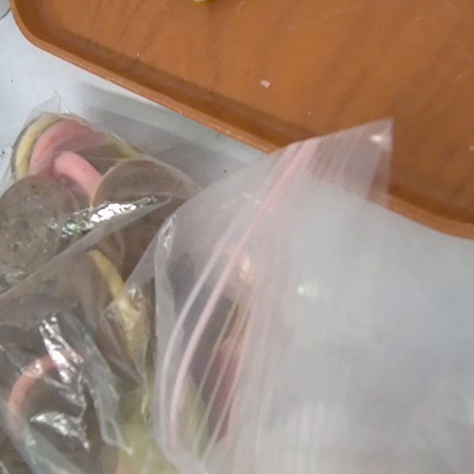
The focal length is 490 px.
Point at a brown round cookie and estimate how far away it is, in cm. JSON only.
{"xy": [24, 234], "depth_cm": 14.6}
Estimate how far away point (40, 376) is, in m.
0.132
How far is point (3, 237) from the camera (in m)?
0.148
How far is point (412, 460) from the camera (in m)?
0.124
